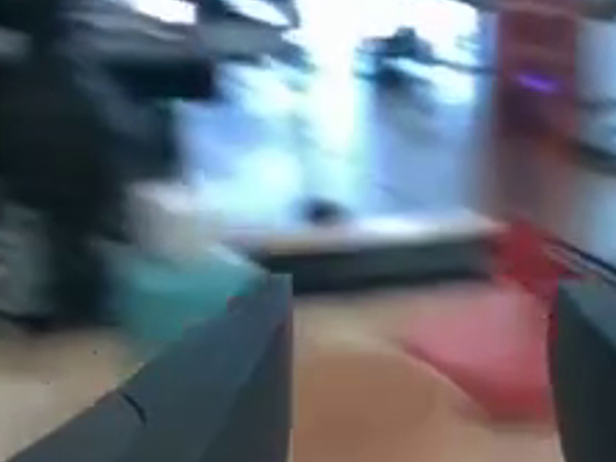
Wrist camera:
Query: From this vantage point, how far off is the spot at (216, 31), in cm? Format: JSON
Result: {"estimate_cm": 120.9}
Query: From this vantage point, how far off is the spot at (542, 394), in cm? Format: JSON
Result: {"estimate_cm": 48.9}
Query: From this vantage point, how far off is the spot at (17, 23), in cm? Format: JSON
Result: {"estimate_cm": 57.0}
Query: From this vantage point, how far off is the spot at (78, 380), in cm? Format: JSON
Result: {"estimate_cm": 55.9}
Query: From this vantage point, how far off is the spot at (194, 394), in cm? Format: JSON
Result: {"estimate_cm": 7.5}
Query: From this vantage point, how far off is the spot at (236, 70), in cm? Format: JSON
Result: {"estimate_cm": 107.4}
